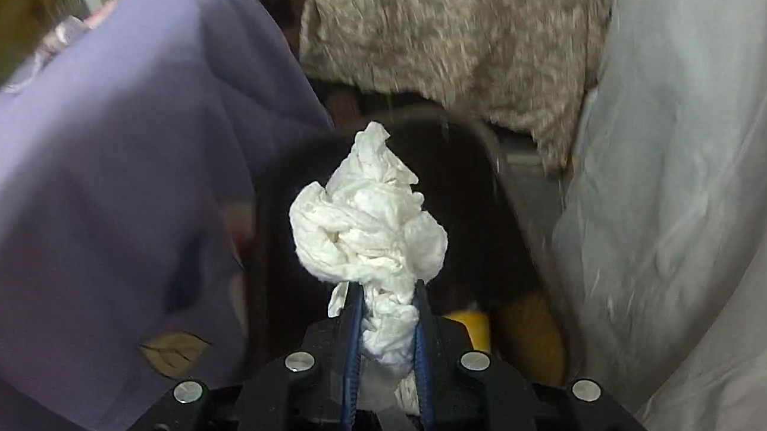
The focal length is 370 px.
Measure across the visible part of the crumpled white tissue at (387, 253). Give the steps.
Real span ≈ 4.1 cm
Endpoints: (332, 284), (440, 225)
Span in the image = sqrt((440 - 332)^2 + (284 - 225)^2) = 123 px
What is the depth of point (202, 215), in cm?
20.1
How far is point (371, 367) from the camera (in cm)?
10.4
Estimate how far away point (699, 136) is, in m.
0.212
